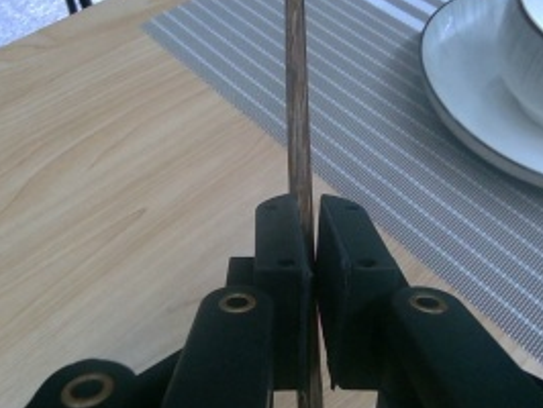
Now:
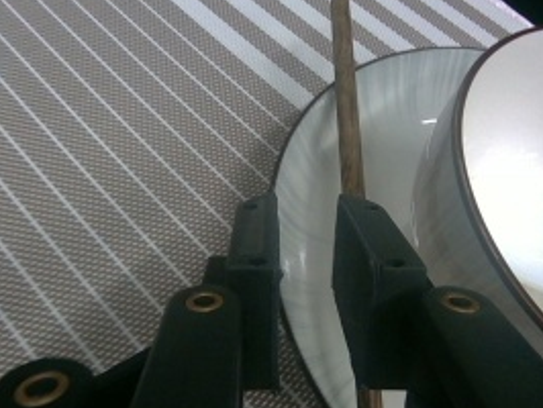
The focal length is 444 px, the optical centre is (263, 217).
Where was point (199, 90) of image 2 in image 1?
[359, 25]
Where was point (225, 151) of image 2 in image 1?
[380, 53]
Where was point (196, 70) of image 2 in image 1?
[356, 15]
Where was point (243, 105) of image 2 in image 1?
[386, 31]
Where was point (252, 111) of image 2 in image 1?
[392, 33]
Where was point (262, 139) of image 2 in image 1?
[400, 46]
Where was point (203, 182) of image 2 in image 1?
[370, 67]
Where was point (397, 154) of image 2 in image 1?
[483, 46]
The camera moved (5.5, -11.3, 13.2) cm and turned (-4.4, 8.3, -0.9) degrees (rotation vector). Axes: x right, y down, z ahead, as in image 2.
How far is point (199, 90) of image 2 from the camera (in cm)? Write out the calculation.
In image 1: (359, 25)
Lens distortion: small
With the camera's turn undone = (359, 25) rotated by (4.4, -8.3, 0.9) degrees = (299, -11)
Shift in y = -11 - 90 = -101 px
Pixels from centre = -11 - 217 = -228 px
Depth = (focal length * move down - pixels from centre * move ahead) / shift = (444 * (-11.3) - (-228) * 13.2) / (-101) = (-5017.2 - (-3009.6)) / (-101) = -2007.6 / (-101) = 19.9 cm
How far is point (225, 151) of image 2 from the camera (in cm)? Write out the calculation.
In image 1: (380, 53)
Lens distortion: small
With the camera's turn undone = (380, 53) rotated by (4.4, -8.3, 0.9) degrees = (319, 20)
Shift in y = 20 - 151 = -131 px
Pixels from centre = 20 - 217 = -197 px
Depth = (focal length * move down - pixels from centre * move ahead) / shift = (444 * (-11.3) - (-197) * 13.2) / (-131) = (-5017.2 - (-2600.4)) / (-131) = -2416.8 / (-131) = 18.4 cm
